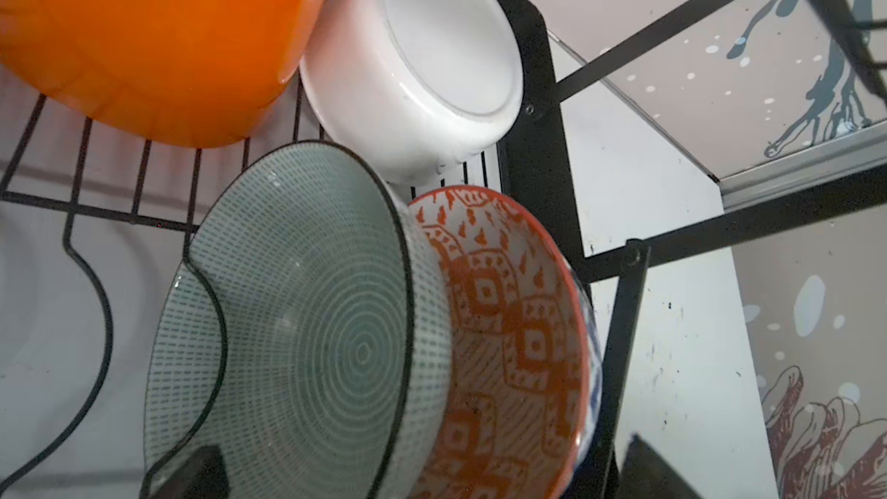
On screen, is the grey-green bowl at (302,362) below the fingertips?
No.
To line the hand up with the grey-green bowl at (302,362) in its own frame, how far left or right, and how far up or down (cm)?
Left 3.8 centimetres / down 3.5 centimetres.
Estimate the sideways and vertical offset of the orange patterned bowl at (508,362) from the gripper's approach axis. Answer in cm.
Right 3.0 centimetres / down 3.7 centimetres.
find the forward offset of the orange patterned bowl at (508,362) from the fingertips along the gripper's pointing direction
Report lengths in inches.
Roughly 2.4 inches.
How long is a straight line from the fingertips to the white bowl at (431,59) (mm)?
Roughly 155 millimetres.
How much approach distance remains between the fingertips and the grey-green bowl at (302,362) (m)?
Roughly 0.060 metres.
